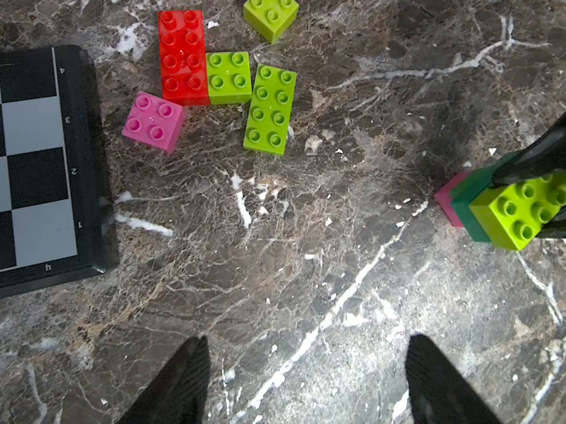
If something were placed exactly halfway between the red brick at pixel (x=183, y=56) and the green toy block at pixel (x=506, y=207), would it appear to the left of the red brick at pixel (x=183, y=56)?
Answer: no
Suppose the green toy block at pixel (x=506, y=207) stays put and the red brick at pixel (x=183, y=56) is blown toward it. Would the red brick at pixel (x=183, y=56) drift to the right in the photo?
Answer: yes
